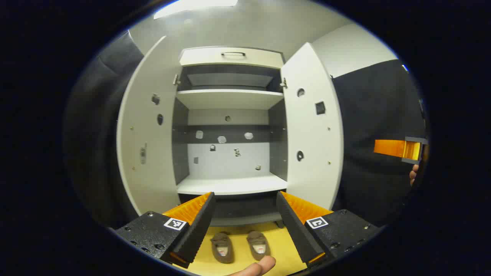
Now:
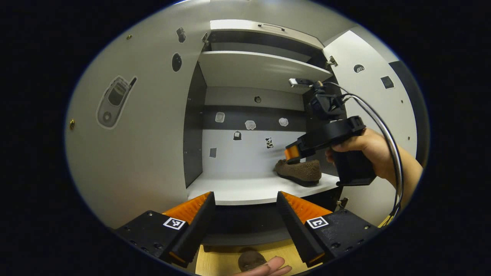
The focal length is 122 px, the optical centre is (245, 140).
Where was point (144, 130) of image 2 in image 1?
[154, 161]
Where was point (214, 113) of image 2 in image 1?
[195, 131]
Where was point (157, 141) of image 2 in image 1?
[159, 163]
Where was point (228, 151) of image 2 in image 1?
[206, 159]
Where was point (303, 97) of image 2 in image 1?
[269, 112]
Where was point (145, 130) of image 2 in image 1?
[154, 161]
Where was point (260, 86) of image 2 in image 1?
[229, 107]
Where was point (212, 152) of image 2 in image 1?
[195, 160]
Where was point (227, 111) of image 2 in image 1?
[204, 129]
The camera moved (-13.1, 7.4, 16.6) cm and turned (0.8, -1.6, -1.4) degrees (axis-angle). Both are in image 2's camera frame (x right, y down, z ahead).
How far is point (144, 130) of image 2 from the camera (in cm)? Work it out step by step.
In image 1: (154, 161)
Lens distortion: too large to triangulate
Estimated depth ≈ 9.9 cm
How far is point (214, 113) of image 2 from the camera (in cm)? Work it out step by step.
In image 1: (195, 131)
Lens distortion: too large to triangulate
Estimated depth ≈ 50.0 cm
